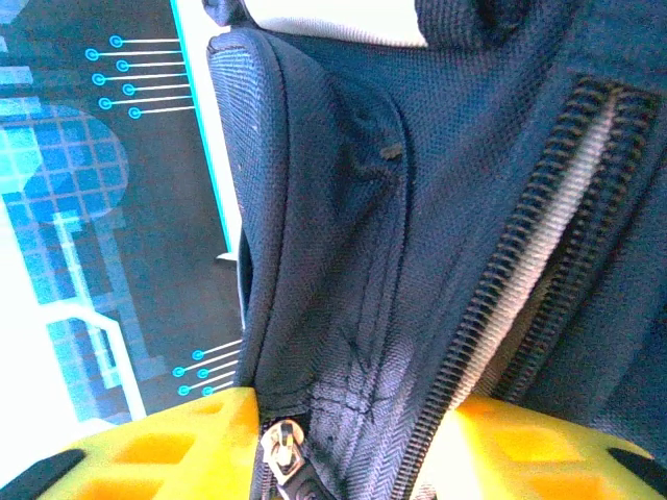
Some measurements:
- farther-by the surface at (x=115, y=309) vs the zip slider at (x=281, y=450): 575 millimetres
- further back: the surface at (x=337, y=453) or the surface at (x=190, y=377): the surface at (x=190, y=377)
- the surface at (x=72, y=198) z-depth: 631 millimetres
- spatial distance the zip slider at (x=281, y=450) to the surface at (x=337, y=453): 14 millimetres
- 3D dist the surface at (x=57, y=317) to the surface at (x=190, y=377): 237 millimetres
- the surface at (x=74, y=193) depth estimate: 632 millimetres
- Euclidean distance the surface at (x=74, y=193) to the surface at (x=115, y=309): 197 millimetres
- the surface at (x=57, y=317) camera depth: 634 millimetres
